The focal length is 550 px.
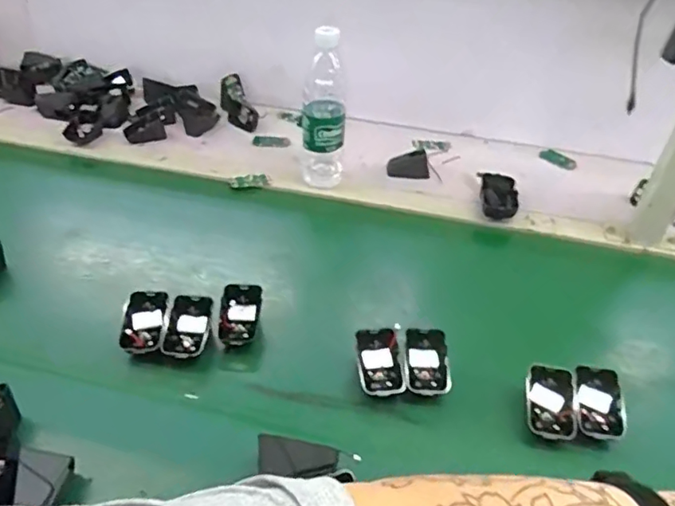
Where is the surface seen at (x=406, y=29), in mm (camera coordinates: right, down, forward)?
(212, -683, 1670)

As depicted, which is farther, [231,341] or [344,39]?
[344,39]

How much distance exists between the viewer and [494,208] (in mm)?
779

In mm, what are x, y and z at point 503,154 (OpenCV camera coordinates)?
(295, -174, 970)

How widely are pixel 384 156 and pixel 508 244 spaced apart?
275 mm

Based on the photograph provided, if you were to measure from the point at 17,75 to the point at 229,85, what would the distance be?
1.347 ft

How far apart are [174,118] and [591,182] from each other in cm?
73.0

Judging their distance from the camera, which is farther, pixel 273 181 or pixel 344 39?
pixel 344 39

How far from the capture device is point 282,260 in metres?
0.778

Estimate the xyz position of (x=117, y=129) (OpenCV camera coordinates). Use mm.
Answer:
(-388, -218, 963)

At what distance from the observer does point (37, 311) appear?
0.627m

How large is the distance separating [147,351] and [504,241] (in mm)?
505

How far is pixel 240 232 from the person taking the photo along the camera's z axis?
769mm

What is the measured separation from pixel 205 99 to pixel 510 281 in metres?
0.661

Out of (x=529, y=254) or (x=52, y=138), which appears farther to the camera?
(x=52, y=138)

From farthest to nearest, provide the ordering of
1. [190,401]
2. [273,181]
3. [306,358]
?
[273,181] → [306,358] → [190,401]

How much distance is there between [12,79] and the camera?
1.048 meters

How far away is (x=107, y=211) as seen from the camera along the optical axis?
784mm

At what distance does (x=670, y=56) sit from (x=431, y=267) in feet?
1.273

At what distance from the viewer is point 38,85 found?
1021 millimetres

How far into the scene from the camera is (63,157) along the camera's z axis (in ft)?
2.930

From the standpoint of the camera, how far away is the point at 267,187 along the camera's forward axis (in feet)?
2.767

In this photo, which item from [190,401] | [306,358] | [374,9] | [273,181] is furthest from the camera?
[374,9]
